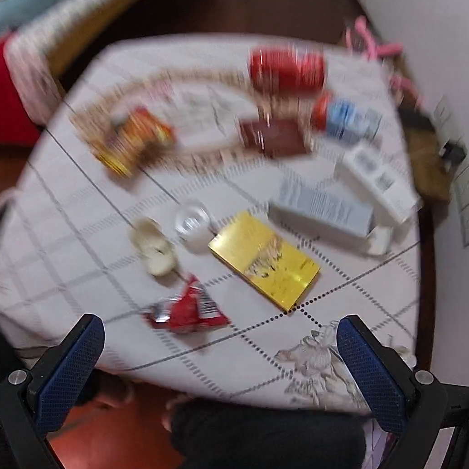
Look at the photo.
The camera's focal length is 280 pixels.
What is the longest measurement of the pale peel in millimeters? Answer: 66
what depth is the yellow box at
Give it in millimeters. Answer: 266
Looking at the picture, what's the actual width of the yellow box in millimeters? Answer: 56
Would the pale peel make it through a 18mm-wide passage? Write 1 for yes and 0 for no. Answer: 0
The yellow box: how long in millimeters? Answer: 103
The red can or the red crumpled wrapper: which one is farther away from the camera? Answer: red can
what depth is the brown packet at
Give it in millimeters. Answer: 317
